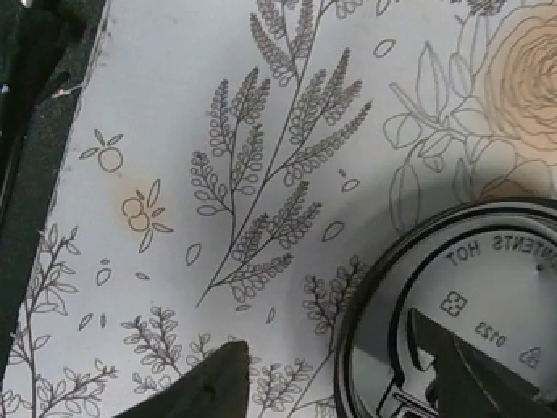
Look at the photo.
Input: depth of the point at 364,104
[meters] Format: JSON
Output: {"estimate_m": 0.159}
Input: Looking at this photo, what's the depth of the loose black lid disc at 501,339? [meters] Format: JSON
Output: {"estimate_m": 0.176}
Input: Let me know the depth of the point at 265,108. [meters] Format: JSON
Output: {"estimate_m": 0.158}
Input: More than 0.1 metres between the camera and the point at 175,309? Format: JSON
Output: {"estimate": true}
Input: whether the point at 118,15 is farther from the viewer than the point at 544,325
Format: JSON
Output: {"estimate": false}
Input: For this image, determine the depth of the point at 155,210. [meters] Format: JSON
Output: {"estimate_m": 0.164}
